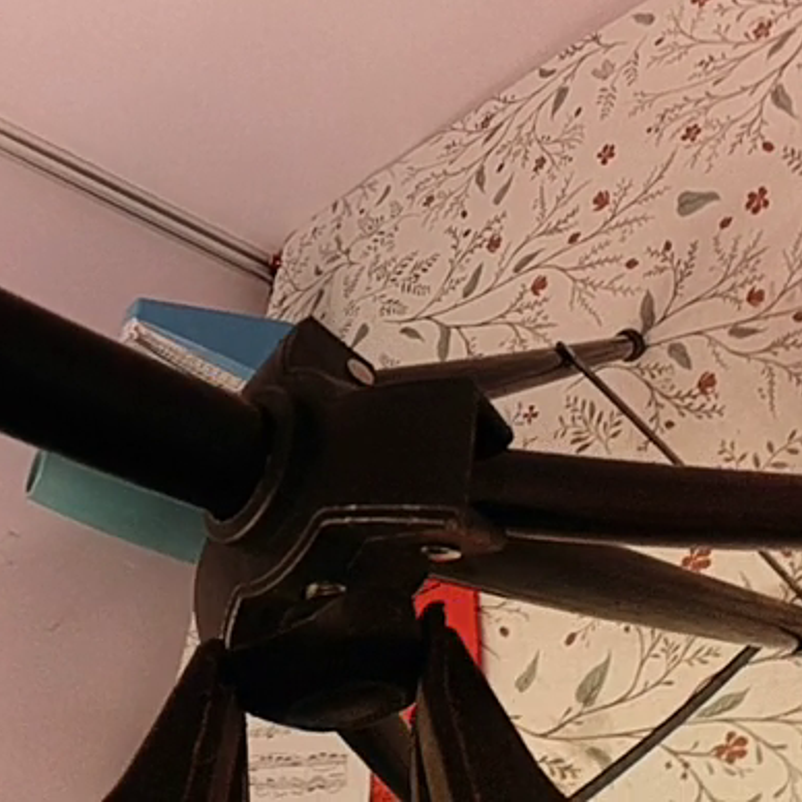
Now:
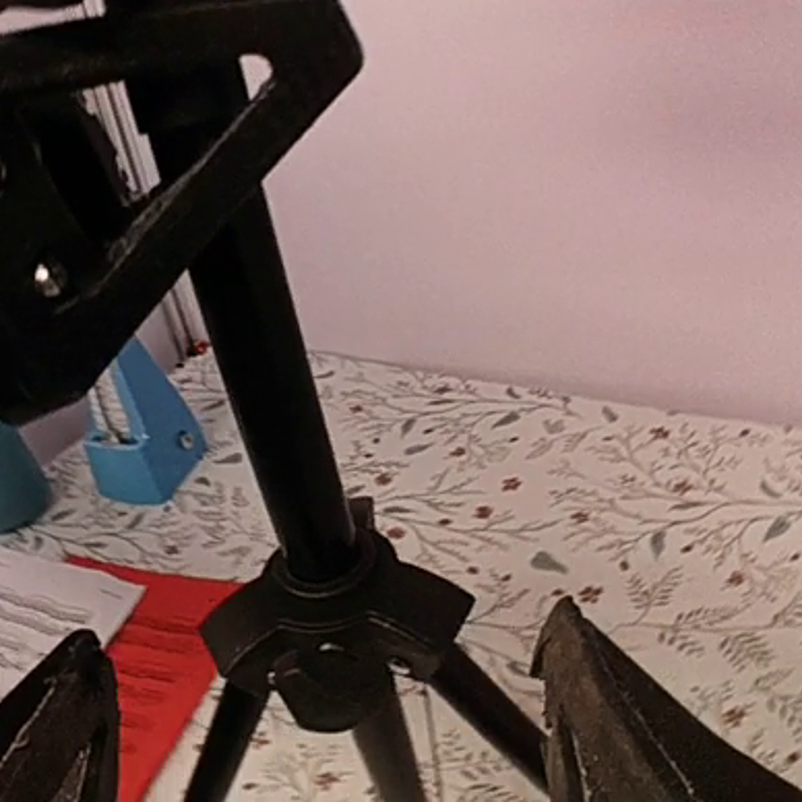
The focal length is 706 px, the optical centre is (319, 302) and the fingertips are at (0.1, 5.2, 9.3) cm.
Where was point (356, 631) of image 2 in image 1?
[330, 545]
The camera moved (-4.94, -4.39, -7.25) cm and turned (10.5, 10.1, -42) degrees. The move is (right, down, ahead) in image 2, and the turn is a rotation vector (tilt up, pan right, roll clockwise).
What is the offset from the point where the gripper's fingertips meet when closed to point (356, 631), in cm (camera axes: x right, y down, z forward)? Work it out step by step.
Same point in image 1: (330, 545)
Lens distortion: noticeable, but triangulation still works here
Without the rotation = (330, 545) rotated by (-10.5, -10.1, 42) degrees = (-24, 591)
Disparity in x = -24 − 356 = -380 px
Pixels from centre = -24 − 319 = -343 px
Depth = (focal length × move right − pixels from centre × move ahead) / disparity = (706 × (-4.94) − (-343) × (-7.25)) / (-380) = (-3487.64 − 2486.75) / (-380) = -5974.39 / (-380) = 15.7 cm
Right of the camera ≈ 0.9 cm
Down from the camera ≈ 7.9 cm
From the fingertips = (right, down, depth) − fingertips = (0.9, 7.9, 15.7) − (0.1, 5.2, 9.3) = (0.8, 2.7, 6.4) cm
Between the fingers? no
